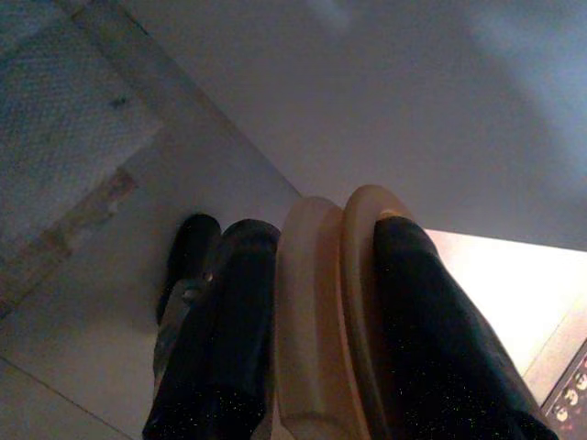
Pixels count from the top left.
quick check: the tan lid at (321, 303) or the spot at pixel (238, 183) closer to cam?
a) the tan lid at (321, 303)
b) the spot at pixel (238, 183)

a)

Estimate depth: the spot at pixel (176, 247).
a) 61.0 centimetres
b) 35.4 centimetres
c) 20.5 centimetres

a)

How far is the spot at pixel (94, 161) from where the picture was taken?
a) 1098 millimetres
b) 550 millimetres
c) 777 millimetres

b)

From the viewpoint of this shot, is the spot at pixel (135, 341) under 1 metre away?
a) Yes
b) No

a)

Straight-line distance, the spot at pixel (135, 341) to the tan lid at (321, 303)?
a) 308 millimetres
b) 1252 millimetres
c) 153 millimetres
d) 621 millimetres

d)

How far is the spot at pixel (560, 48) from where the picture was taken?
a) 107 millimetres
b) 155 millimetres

b)

